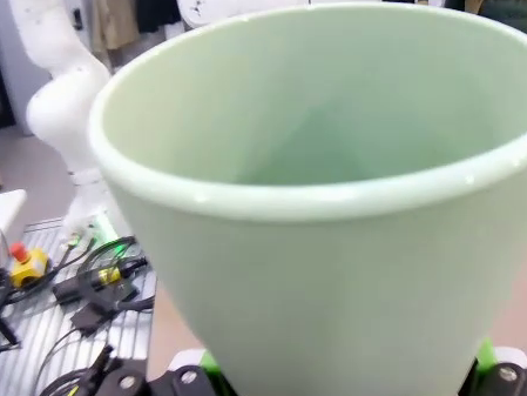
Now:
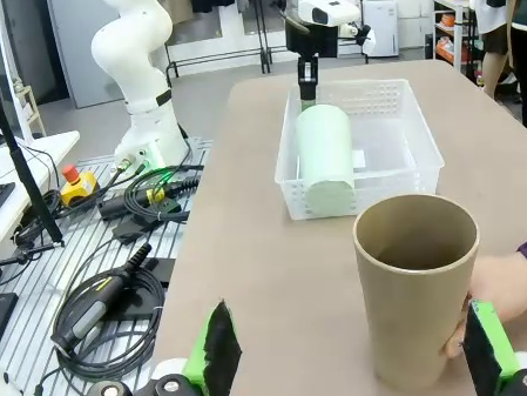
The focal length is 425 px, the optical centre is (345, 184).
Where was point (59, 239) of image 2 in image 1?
[13, 340]
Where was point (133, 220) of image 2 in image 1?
[90, 307]
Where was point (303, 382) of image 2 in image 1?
out of view
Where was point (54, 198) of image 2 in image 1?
[5, 278]
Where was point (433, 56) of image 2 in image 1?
hidden
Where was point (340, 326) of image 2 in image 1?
out of view
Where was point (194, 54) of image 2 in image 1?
hidden
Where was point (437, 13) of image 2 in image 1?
hidden
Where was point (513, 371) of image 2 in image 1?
on the gripper
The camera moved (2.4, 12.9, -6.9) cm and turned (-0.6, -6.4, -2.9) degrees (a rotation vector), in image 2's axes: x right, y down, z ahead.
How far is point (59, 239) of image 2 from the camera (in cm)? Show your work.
In image 1: (13, 340)
Lens distortion: too large to triangulate
Depth ≈ 65.2 cm
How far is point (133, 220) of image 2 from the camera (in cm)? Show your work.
In image 1: (90, 307)
Lens distortion: too large to triangulate
Depth ≈ 80.9 cm
